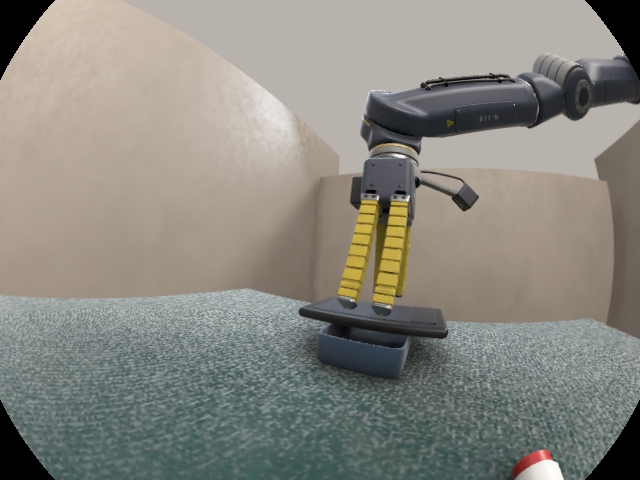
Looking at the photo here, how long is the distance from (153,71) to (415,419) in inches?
49.84

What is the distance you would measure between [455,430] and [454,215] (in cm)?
152.3

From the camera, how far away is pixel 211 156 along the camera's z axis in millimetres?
918

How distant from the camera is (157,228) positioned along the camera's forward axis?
2.320ft

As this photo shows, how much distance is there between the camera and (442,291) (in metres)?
1.308

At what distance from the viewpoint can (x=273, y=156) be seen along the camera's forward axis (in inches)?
52.13

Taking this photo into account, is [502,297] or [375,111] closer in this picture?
[375,111]

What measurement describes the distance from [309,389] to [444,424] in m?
0.110

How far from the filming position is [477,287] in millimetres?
1183

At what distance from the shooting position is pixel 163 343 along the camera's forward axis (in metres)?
0.176

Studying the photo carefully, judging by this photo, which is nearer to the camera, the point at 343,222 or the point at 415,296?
the point at 415,296

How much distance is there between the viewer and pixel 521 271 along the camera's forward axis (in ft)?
3.344

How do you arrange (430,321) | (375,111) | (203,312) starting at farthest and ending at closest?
(203,312) > (375,111) > (430,321)

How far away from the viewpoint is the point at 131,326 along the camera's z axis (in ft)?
0.613

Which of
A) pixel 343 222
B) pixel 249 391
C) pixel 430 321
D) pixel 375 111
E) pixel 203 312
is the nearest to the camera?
pixel 249 391

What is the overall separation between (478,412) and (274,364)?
0.620ft

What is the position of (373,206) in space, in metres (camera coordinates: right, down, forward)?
(0.052, -0.032, 0.202)

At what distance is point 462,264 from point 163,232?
1.725 m

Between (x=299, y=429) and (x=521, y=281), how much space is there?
5.541ft

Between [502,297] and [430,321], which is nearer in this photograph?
[430,321]

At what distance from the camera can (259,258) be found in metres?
1.256

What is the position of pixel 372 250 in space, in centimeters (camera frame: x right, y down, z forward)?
(39.5, 7.9, 158.8)

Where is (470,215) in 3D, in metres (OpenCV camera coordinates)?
(1.052, -0.171, 1.246)
